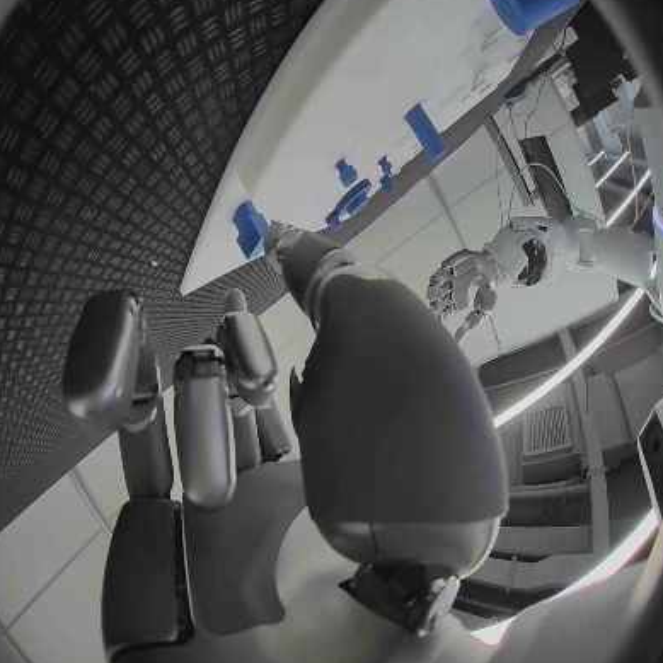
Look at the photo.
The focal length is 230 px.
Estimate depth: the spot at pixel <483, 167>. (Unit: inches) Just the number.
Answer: 43.5
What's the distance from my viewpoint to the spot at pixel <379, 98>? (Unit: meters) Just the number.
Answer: 0.100
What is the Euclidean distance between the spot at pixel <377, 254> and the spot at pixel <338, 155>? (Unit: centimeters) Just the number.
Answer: 170.6
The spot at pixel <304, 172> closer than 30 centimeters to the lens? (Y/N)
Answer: Y
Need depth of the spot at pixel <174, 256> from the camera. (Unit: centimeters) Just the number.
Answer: 12.3
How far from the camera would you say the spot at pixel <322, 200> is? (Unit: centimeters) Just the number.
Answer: 22.3
